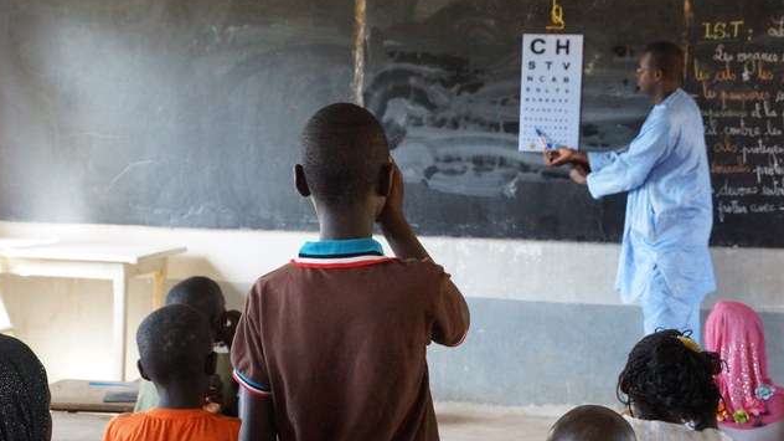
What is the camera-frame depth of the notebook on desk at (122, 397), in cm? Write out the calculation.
Edges: (104, 396), (137, 396)
Physical size parallel to the image plane: about 9.7 cm
Size in pixels = 137 - 104 = 33 px
Focal length: about 1060 px
Depth = focal length * physical size / size in pixels = 1060 * 9.7 / 33 = 311.6 cm
